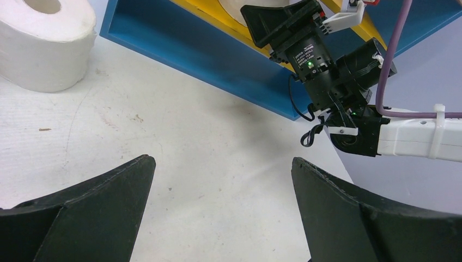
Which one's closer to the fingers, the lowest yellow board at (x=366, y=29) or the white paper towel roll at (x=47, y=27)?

the white paper towel roll

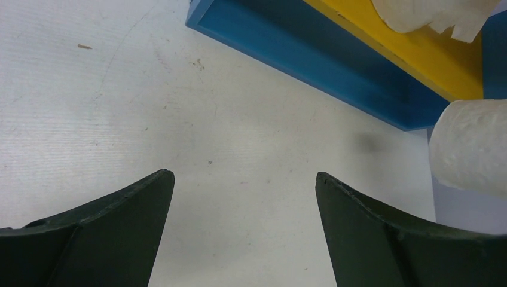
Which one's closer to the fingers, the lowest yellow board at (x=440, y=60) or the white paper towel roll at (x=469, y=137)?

the white paper towel roll

